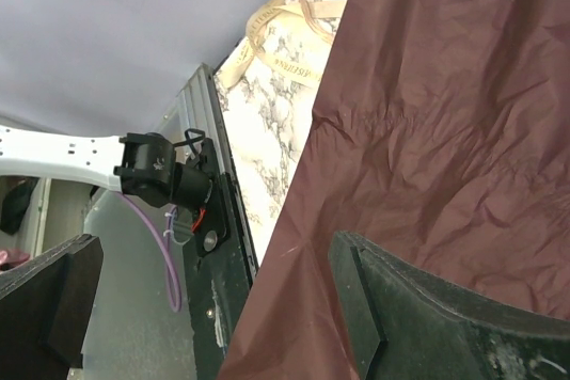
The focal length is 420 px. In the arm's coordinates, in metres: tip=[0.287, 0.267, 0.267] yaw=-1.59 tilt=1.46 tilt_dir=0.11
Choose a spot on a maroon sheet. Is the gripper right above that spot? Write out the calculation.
Maroon sheet: at (436, 157)
Where the gripper would land: (497, 331)
Gap right in the image ≈ -0.005 m
Gap up in the image ≈ 0.147 m
Image right, in the arm's axes = (cos(yaw), sin(yaw)) = (cos(-1.59), sin(-1.59)) = (-0.019, -1.000)
Image up, in the arm's axes = (-sin(yaw), cos(yaw)) = (1.000, -0.019)
Move = gap right · image right + gap up · image up = -0.005 · (-0.019, -1.000) + 0.147 · (1.000, -0.019) = (0.147, 0.002) m
New position = tip + move = (0.287, 0.267) + (0.147, 0.002) = (0.434, 0.269) m
Distance to move = √(0.147² + 0.002²) = 0.147 m
Lined up (within 0.02 m)? 0.147 ≥ 0.02, so no
